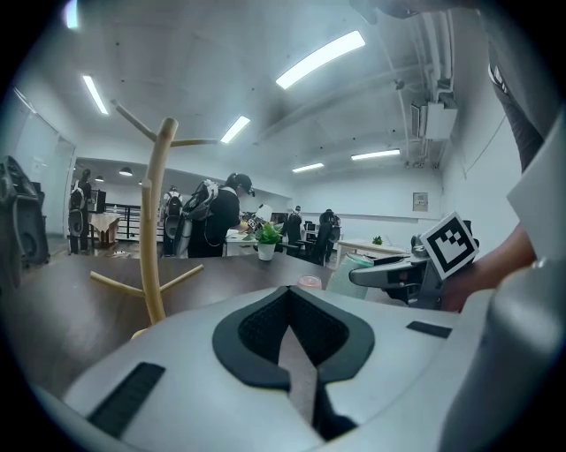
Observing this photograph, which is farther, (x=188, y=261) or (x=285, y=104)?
(x=285, y=104)

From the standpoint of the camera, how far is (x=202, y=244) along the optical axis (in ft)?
3.781

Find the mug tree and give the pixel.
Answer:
(151, 230)

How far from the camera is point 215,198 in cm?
112.6

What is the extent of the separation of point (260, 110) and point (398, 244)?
5310 mm

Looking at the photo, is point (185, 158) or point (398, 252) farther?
point (185, 158)

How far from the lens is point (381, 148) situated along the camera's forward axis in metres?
3.079

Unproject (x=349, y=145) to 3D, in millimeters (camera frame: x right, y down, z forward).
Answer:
(1915, -2279, 3355)

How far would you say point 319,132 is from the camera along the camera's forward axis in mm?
3119

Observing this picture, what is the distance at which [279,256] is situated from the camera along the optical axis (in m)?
0.868

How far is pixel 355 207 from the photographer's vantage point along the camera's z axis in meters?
4.328

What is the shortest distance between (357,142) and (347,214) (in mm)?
2382

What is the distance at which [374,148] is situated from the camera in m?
3.182

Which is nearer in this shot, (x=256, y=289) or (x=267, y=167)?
(x=256, y=289)

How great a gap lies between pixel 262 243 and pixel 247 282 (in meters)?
0.293

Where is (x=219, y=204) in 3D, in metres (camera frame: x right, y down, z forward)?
(-0.578, -0.168, 1.127)

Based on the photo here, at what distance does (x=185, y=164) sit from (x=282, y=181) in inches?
149.14

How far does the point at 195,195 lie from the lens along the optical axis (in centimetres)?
112.2
